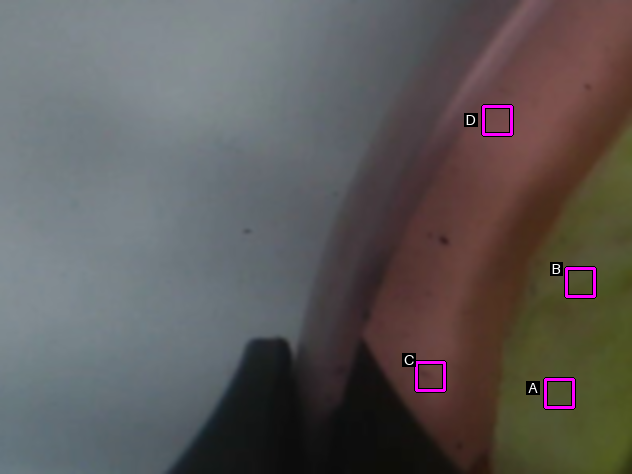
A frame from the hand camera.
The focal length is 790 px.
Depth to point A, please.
It's roughly 127 millimetres from the lens.
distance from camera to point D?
It's roughly 116 millimetres from the lens.
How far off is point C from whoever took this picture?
It's roughly 127 millimetres from the lens.
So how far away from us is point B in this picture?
It's about 123 millimetres away.
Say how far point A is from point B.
roughly 18 millimetres
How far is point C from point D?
Looks like 41 millimetres.
